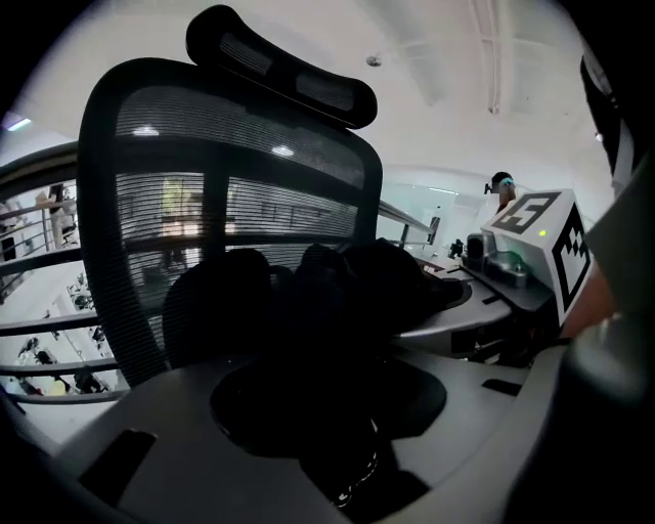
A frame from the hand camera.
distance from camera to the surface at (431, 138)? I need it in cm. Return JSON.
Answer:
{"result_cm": 202.5}
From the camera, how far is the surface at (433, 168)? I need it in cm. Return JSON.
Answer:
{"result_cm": 218.8}
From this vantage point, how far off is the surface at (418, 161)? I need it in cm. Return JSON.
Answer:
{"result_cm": 231.3}
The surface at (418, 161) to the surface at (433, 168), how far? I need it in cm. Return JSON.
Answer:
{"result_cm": 31.5}
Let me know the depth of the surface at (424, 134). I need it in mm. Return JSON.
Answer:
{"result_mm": 2082}
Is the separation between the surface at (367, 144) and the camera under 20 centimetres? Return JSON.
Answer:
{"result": false}
